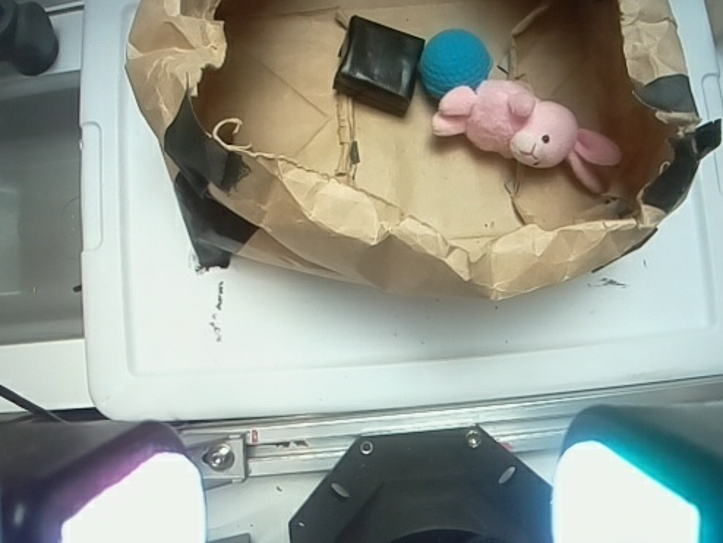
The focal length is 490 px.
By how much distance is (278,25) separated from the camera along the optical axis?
313mm

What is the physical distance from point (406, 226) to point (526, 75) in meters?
0.181

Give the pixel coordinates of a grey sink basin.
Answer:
[0,215]

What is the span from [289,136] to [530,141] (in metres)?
0.147

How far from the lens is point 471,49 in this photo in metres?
0.284

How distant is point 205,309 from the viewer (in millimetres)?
317

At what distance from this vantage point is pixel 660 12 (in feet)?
0.662

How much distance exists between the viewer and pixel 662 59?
19.8 centimetres

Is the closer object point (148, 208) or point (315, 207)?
point (315, 207)

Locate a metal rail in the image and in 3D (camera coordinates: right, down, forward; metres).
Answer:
[313,444], at (-0.031, 0.113, 0.313)

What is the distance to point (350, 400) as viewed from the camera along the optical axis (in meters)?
0.310

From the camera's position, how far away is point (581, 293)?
1.026 ft

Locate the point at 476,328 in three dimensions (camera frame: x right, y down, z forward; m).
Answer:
(0.074, 0.037, 0.312)

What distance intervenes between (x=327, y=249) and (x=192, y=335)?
0.159m

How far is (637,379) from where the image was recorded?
30.8 cm

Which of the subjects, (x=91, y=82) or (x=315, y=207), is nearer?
(x=315, y=207)

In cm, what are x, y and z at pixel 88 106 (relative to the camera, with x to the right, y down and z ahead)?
(-19.2, -11.6, 33.1)

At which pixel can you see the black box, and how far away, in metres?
(379, 65), 0.291 metres

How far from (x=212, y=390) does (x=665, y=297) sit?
1.000 ft
